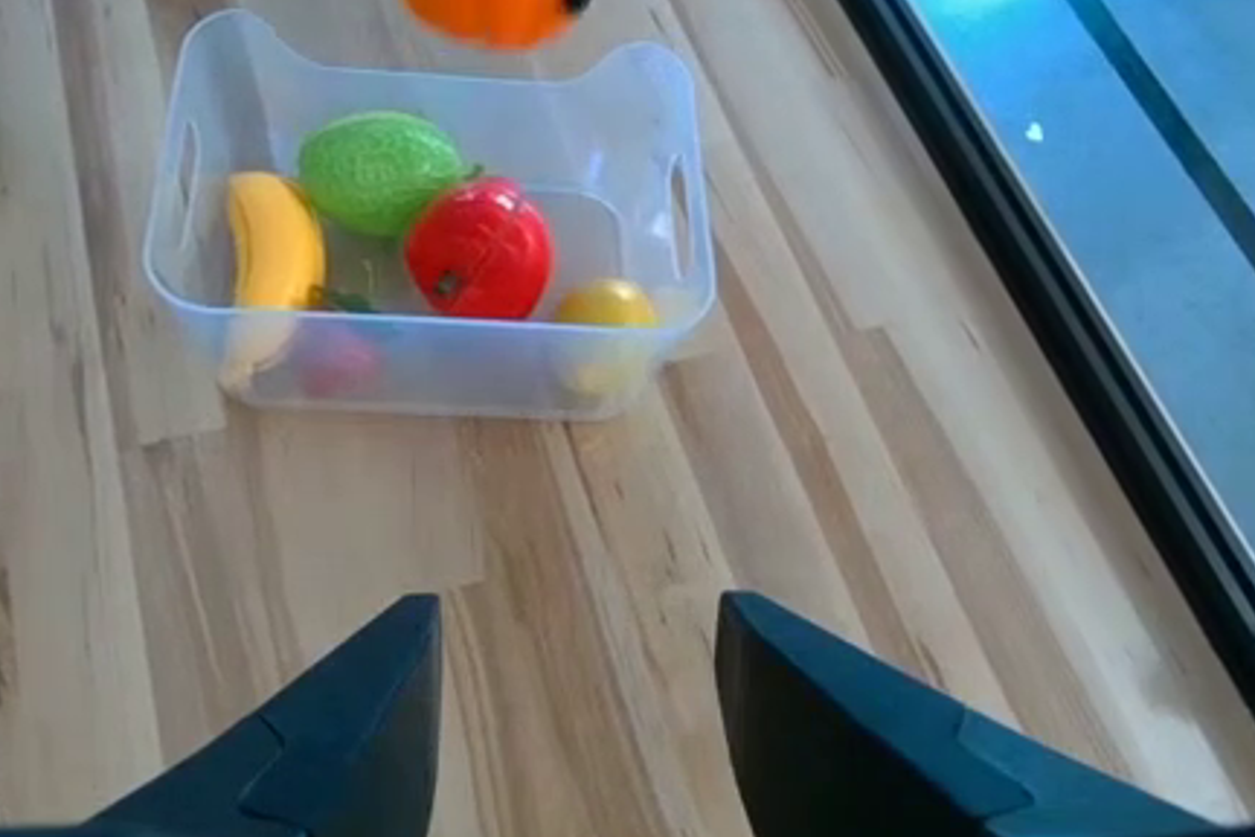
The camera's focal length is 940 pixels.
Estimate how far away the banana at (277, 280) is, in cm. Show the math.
Actual size ~ 3.3 cm
Edges: (236, 280), (320, 282)
Size in the image = sqrt((320 - 236)**2 + (282 - 280)**2) = 84 px
Distance = focal length * actual size / size in the image = 940 * 3.3 / 84 = 36.9 cm
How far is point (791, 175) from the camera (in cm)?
47.3
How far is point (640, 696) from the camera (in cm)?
35.0
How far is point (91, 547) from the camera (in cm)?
35.2
